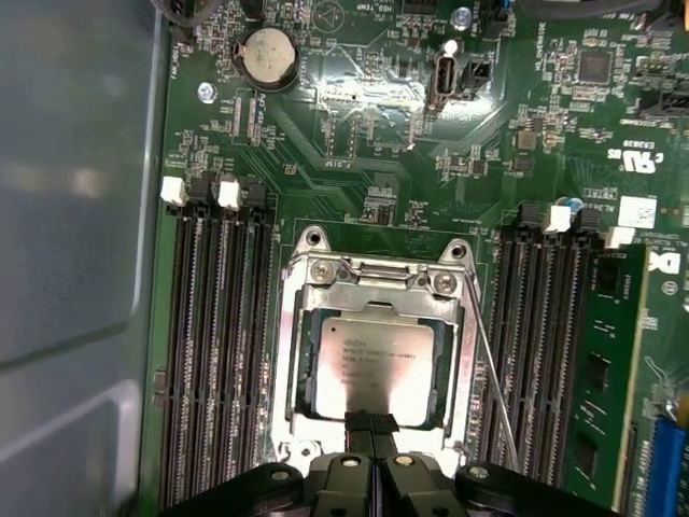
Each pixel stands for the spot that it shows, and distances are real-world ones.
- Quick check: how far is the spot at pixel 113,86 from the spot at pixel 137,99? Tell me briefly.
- 1.4 centimeters or so.
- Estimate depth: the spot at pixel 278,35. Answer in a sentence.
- The depth is 15.7 centimeters.
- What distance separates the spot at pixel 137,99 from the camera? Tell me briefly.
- About 15.1 centimeters.
